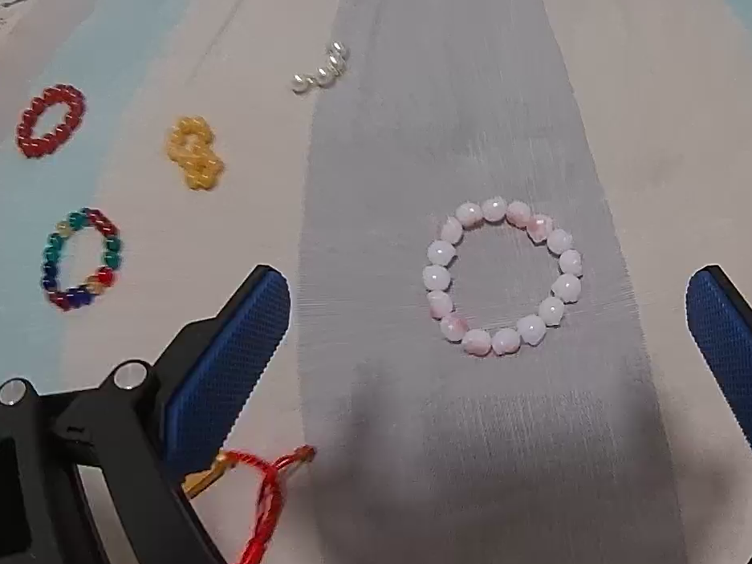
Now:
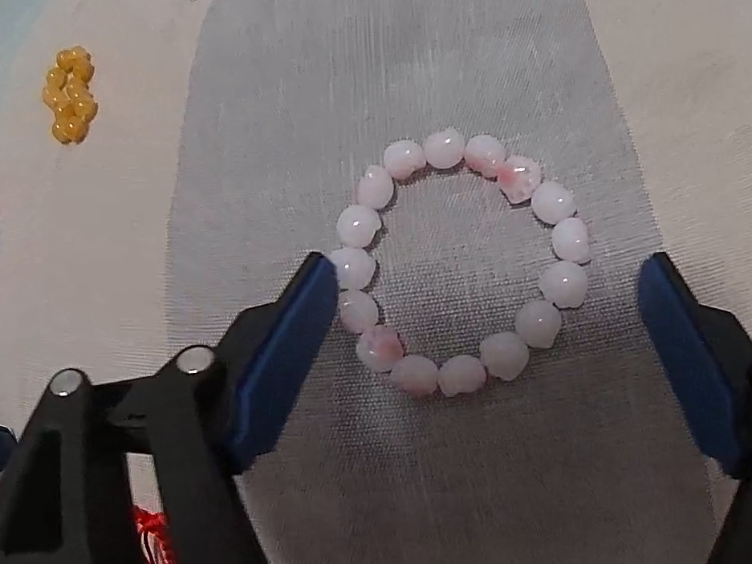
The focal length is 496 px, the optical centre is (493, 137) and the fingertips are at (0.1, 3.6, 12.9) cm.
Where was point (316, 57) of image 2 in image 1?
[405, 146]
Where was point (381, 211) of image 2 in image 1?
[455, 245]
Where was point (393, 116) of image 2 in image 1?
[460, 187]
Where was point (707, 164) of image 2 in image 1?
[658, 221]
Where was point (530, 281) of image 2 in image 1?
[546, 287]
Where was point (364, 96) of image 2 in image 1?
[440, 174]
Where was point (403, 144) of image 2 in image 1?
[468, 205]
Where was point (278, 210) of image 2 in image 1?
[383, 243]
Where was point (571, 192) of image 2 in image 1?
[571, 236]
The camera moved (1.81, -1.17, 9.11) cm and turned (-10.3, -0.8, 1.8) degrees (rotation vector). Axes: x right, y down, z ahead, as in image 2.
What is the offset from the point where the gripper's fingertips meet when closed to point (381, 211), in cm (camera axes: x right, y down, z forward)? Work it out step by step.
In image 1: (455, 245)
Lens distortion: small
Corrected for the turn = (455, 245) rotated by (10.3, 0.8, -1.8) degrees = (465, 155)
Parallax in x = 465 - 381 = 84 px
Pixels from centre = 465 - 493 = -28 px
Depth = (focal length × move right - pixels from centre × move ahead) / parallax = (496 × 1.81 - (-28) × 9.11) / 84 = (897.76 - (-255.08)) / 84 = 1152.84 / 84 = 13.7 cm
Right of the camera = (x - centre x) × depth / focal length = (381 - 493) × 13.7 / 496 = -3.1 cm
Down from the camera = (y - centre y) × depth / focal length = (211 - 137) × 13.7 / 496 = 2.0 cm
From the fingertips = (right, down, depth) - fingertips = (-3.1, 2.0, 13.7) - (0.1, 3.6, 12.9) = (-3.2, -1.6, 0.8) cm
Would the fingertips close on that exact spot? maybe
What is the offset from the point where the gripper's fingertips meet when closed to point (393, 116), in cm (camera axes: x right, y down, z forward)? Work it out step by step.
In image 1: (460, 187)
Lens distortion: small
Corrected for the turn = (460, 187) rotated by (10.3, 0.8, -1.8) degrees = (467, 98)
Parallax in x = 467 - 393 = 74 px
Pixels from centre = 467 - 493 = -26 px
Depth = (focal length × move right - pixels from centre × move ahead) / parallax = (496 × 1.81 - (-26) × 9.11) / 74 = (897.76 - (-236.86)) / 74 = 1134.62 / 74 = 15.3 cm
Right of the camera = (x - centre x) × depth / focal length = (393 - 493) × 15.3 / 496 = -3.1 cm
Down from the camera = (y - centre y) × depth / focal length = (116 - 137) × 15.3 / 496 = -0.6 cm
From the fingertips = (right, down, depth) - fingertips = (-3.1, -0.6, 15.3) - (0.1, 3.6, 12.9) = (-3.2, -4.2, 2.4) cm
Would the fingertips close on that exact spot? no
